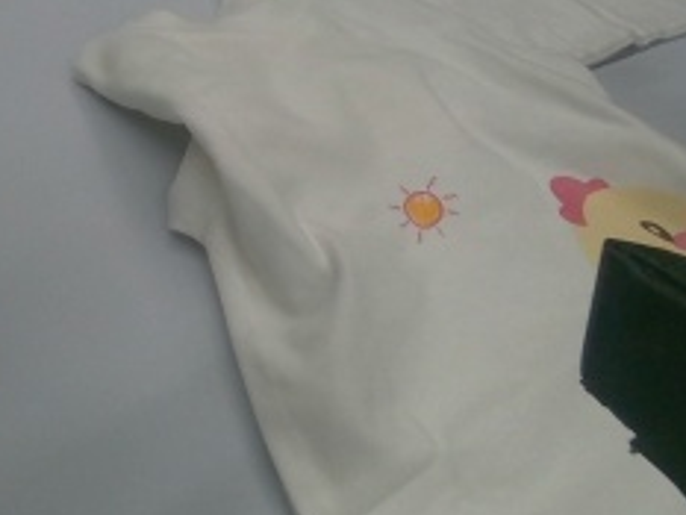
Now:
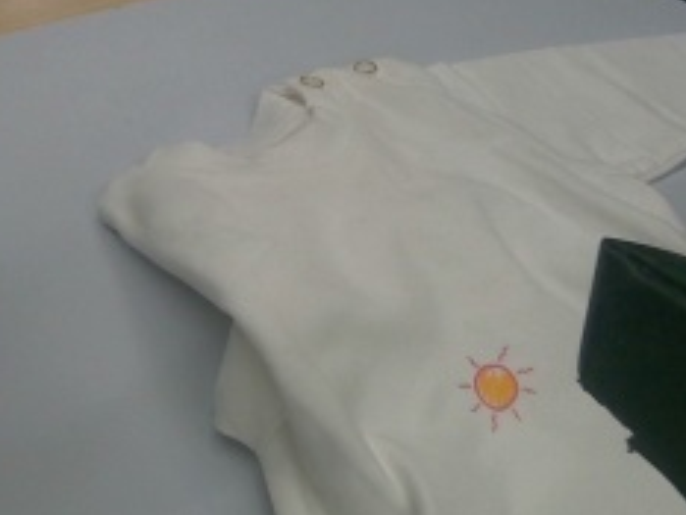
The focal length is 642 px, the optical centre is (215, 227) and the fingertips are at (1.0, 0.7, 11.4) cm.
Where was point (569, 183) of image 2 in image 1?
[506, 59]
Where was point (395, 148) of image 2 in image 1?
[348, 28]
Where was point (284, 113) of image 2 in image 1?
out of view
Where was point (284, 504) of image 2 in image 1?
[224, 279]
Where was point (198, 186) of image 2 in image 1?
[161, 39]
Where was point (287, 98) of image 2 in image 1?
out of view
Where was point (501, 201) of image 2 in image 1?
[442, 71]
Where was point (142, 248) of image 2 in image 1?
[110, 94]
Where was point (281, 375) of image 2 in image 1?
[226, 171]
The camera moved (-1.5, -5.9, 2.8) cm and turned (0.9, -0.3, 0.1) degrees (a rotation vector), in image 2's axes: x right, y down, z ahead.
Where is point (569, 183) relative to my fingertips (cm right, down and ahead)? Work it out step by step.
Match in image 1: (506, 59)
Lens distortion: small
Without the rotation = (506, 59) rotated by (-0.9, 0.3, -0.1) degrees = (509, 69)
Parallax in y = 69 - 183 = -114 px
Pixels from centre = 69 - 227 = -158 px
Depth = (focal length * move down - pixels from centre * move ahead) / parallax = (642 * (-5.9) - (-158) * 2.8) / (-114) = (-3787.8 - (-442.4)) / (-114) = -3345.4 / (-114) = 29.3 cm
Right of the camera ~ 16.3 cm
Down from the camera ~ -2.0 cm
Offset = (right, down, depth) - fingertips = (16.3, -2.0, 29.3) - (1.0, 0.7, 11.4) = (15.3, -2.7, 17.9) cm
Is that point where the fingertips would close? no
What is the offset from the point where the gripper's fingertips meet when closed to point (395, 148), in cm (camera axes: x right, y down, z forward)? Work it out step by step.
Match in image 1: (348, 28)
Lens distortion: small
Without the rotation = (348, 28) rotated by (-0.9, 0.3, -0.1) degrees = (351, 39)
Parallax in y = 39 - 148 = -109 px
Pixels from centre = 39 - 227 = -188 px
Depth = (focal length * move down - pixels from centre * move ahead) / parallax = (642 * (-5.9) - (-188) * 2.8) / (-109) = (-3787.8 - (-526.4)) / (-109) = -3261.4 / (-109) = 29.9 cm
Right of the camera = (x - centre x) * depth / focal length = (395 - 215) * 29.9 / 642 = 8.4 cm
Down from the camera = (y - centre y) * depth / focal length = (148 - 227) * 29.9 / 642 = -3.7 cm
Offset = (right, down, depth) - fingertips = (8.4, -3.7, 29.9) - (1.0, 0.7, 11.4) = (7.4, -4.4, 18.5) cm
Is that point where the fingertips would close? no
